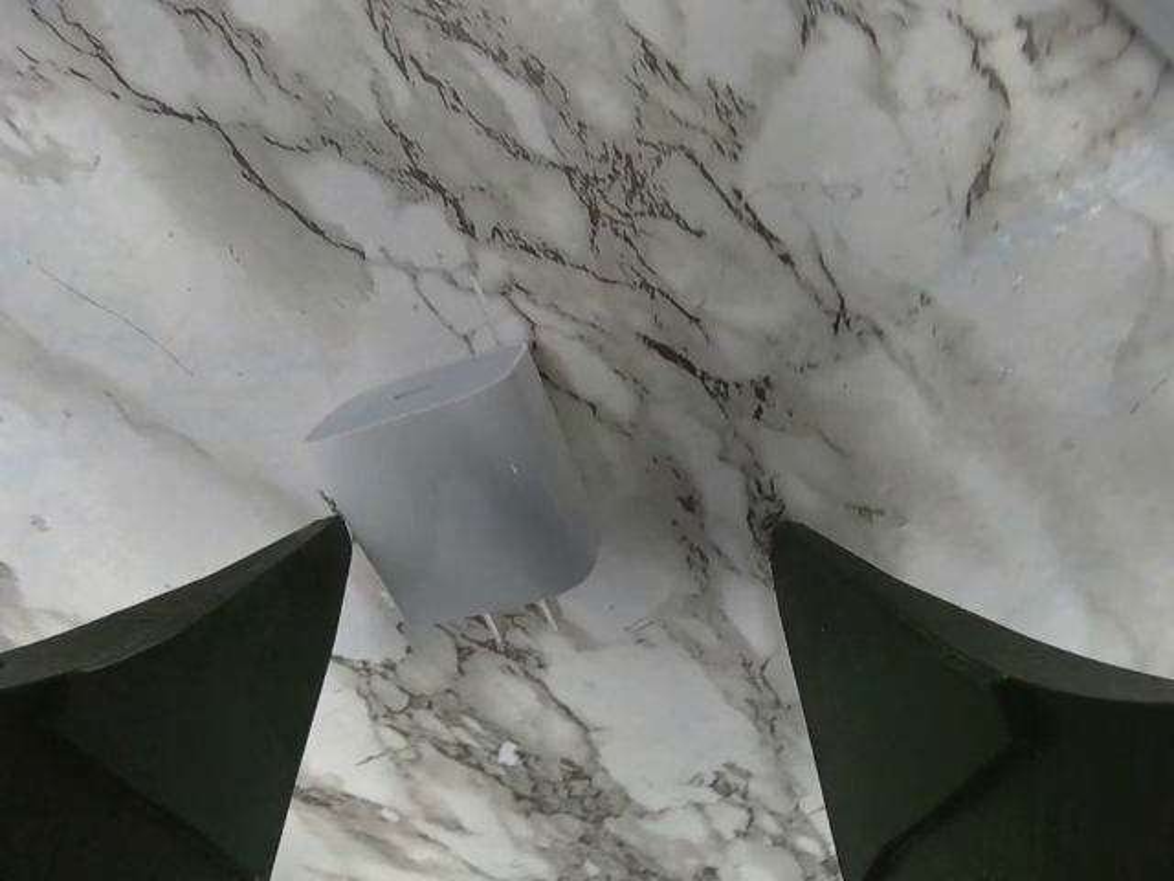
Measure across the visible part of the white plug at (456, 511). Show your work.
True size ≈ 4.1 cm
Endpoints: (364, 548), (574, 465)
Size in pixels = √((574 - 364)² + (548 - 465)²) = 226 px
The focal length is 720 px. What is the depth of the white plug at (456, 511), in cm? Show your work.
Depth = focal length · true size / size in pixels = 720 · 4.1 / 226 = 13.1 cm
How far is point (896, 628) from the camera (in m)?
0.09
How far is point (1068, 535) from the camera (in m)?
0.14
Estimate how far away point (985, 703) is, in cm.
7.1
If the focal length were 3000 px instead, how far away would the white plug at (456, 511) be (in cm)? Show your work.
Depth = focal length · true size / size in pixels = 3000 · 4.1 / 226 = 54.4 cm
